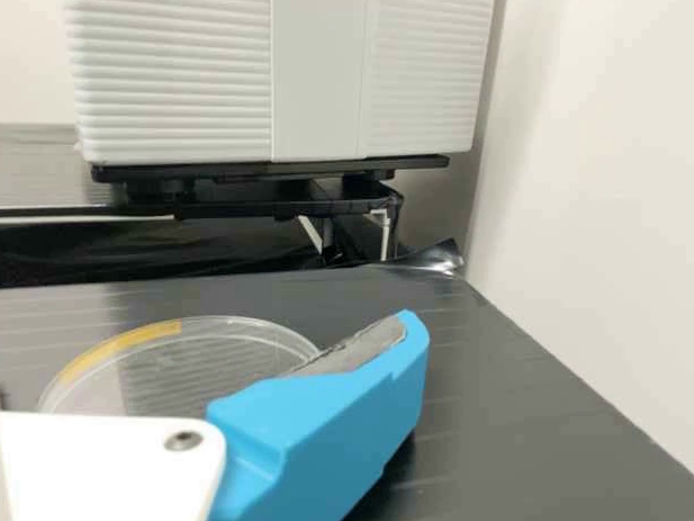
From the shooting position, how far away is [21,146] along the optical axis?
0.737 metres

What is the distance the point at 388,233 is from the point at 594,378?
21.5 cm

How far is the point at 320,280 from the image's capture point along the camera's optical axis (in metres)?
0.270

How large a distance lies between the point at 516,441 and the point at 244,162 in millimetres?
305

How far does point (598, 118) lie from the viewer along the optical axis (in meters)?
0.362

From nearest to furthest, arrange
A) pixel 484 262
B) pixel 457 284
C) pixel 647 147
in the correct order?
pixel 457 284 → pixel 647 147 → pixel 484 262

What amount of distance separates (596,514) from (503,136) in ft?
1.261

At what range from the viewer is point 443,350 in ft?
0.668

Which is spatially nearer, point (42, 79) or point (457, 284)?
point (457, 284)

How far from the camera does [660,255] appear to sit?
1.075 ft

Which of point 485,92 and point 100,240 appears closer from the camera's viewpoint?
point 485,92

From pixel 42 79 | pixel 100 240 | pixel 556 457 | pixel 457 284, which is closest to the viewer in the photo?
pixel 556 457

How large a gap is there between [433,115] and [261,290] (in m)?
0.267

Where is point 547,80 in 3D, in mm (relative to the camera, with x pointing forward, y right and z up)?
(404, 158, 142)

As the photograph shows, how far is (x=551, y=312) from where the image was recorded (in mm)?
432

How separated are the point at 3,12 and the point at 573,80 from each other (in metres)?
1.147

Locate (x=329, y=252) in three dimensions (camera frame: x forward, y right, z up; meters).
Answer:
(0.863, -0.031, 0.013)

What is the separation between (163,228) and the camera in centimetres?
101.1

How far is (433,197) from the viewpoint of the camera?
1.977 ft

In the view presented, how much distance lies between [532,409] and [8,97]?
127.6cm

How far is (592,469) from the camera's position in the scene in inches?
5.75

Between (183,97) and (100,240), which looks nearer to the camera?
(183,97)

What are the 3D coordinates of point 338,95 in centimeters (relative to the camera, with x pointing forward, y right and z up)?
(39.4, -0.7, 12.8)
